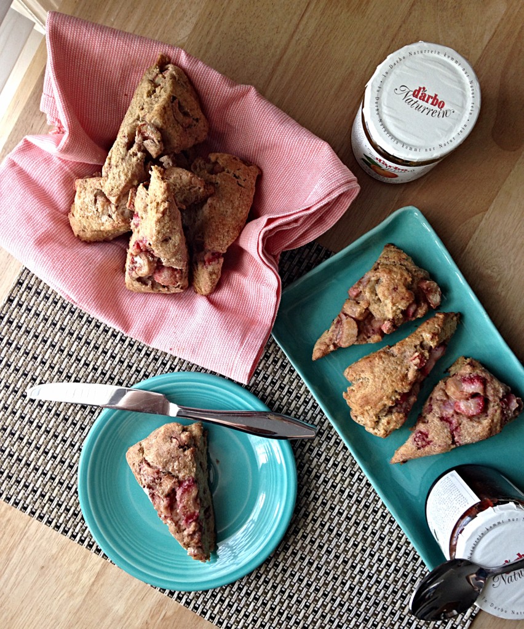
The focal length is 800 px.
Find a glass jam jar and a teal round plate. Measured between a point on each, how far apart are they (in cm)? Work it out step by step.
Glass jam jar: at (414, 112), depth ≈ 54.2 cm
Teal round plate: at (231, 485), depth ≈ 64.3 cm
Offset in the image plane ≈ 30.4 cm
Depth offset = 64.3 − 54.2 = 10.1 cm
Total distance = √(offset in the image plane² + depth offset²) = √(30.4² + 10.1²) = 32.0 cm
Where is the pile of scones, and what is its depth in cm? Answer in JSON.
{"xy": [166, 190], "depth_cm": 52.6}
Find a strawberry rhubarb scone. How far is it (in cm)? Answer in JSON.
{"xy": [154, 126], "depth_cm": 54.7}
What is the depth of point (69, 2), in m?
0.61
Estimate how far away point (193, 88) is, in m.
0.58
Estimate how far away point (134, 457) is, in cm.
62.3
